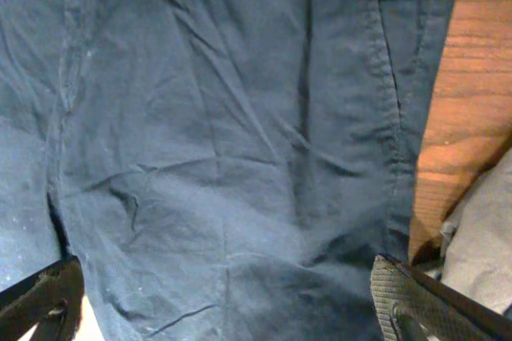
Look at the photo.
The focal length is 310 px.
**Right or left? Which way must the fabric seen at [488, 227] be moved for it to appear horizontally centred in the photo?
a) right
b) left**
b

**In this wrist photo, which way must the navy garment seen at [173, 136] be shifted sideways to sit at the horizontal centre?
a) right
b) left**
a

